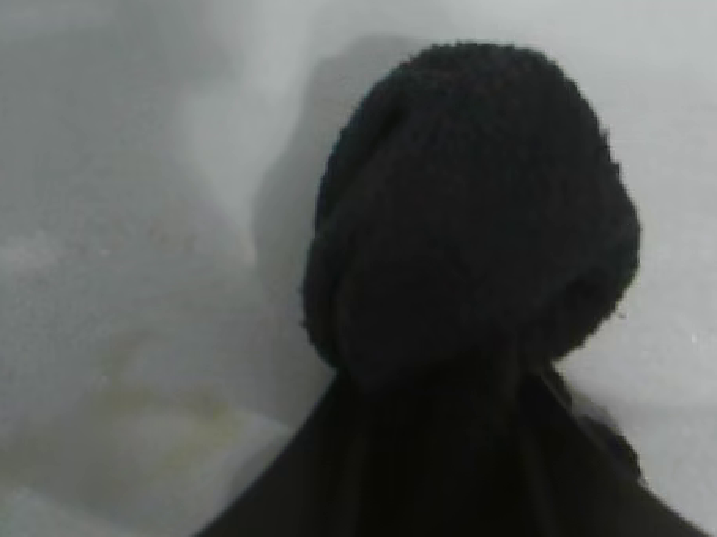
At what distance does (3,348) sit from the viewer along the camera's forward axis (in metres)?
0.14

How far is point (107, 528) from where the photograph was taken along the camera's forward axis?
14.4 centimetres

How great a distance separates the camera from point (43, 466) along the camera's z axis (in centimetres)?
14.5

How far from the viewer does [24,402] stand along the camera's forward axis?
145mm

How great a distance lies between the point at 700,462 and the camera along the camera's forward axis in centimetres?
13.5

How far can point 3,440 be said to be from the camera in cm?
14.6
